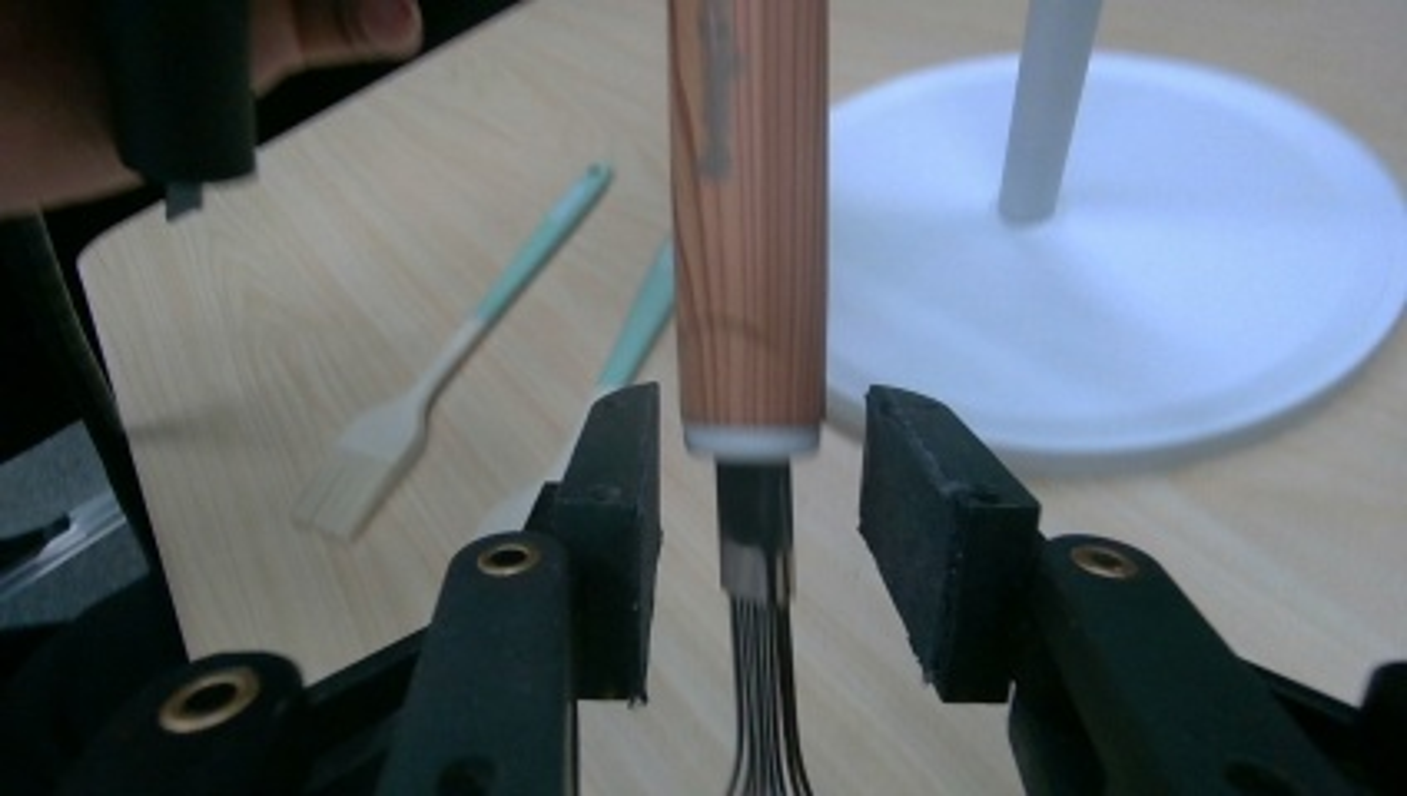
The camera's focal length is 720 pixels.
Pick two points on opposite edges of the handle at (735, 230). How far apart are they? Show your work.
Actual span ≈ 1.8 cm
Edge pixels: (675, 230), (824, 230)
Span in the image = 824 - 675 = 149 px
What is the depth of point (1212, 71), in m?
0.296
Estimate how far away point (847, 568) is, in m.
0.195
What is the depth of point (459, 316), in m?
0.301
